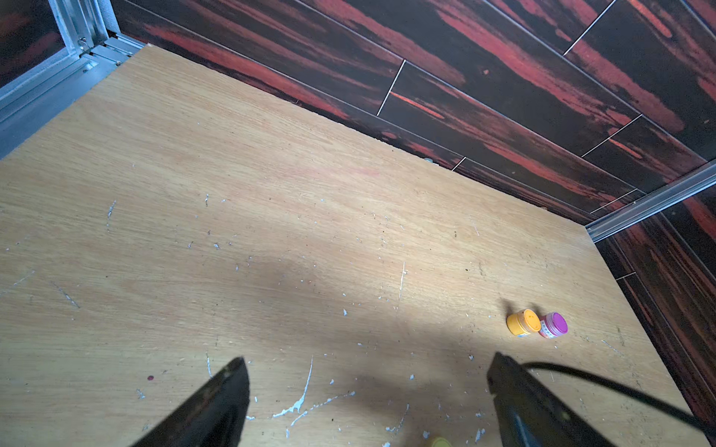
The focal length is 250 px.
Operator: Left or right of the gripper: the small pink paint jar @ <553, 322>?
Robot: Right
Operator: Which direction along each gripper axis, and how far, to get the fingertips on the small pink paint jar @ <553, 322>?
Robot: Right 11.9 inches; down 8.9 inches; forward 9.2 inches
